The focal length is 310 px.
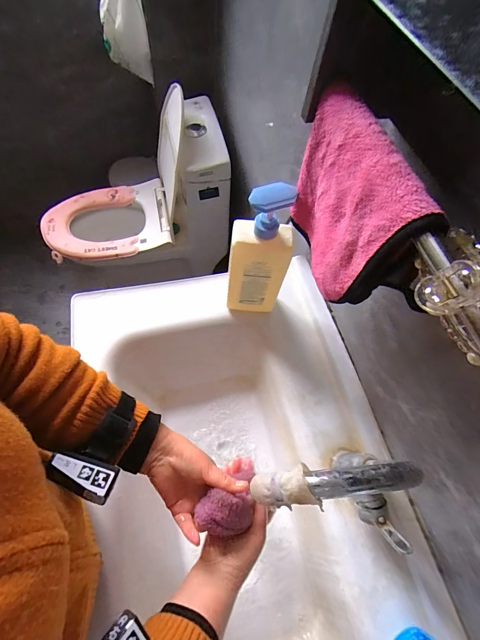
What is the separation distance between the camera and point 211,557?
369 mm

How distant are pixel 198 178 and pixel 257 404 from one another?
715 mm

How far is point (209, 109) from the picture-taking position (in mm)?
1069

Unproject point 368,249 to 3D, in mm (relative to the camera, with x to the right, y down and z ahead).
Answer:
(116, -64, 278)

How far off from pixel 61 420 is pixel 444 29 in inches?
23.96

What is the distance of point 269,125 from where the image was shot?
1082 millimetres

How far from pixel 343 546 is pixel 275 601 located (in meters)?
0.178

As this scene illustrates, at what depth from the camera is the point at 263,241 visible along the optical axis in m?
0.433

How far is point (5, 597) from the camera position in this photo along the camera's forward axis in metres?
0.168

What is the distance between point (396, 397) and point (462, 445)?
0.343 ft

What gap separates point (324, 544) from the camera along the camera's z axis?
1.539ft

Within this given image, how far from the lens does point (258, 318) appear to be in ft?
2.008

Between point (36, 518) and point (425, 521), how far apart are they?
1.520 feet

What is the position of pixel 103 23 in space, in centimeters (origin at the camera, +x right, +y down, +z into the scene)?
(-33.8, -73.4, 76.4)

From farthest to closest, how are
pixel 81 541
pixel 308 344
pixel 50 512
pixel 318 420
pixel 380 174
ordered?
pixel 308 344 > pixel 318 420 > pixel 81 541 > pixel 380 174 > pixel 50 512

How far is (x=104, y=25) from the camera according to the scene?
0.793 meters

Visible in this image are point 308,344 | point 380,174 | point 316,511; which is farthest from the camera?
point 308,344

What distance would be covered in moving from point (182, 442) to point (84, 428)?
4.46 inches

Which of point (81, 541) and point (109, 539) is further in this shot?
point (109, 539)

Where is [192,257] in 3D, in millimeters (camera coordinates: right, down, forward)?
(-195, -258, 1268)

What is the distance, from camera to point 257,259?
0.458m

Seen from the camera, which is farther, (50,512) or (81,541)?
(81,541)
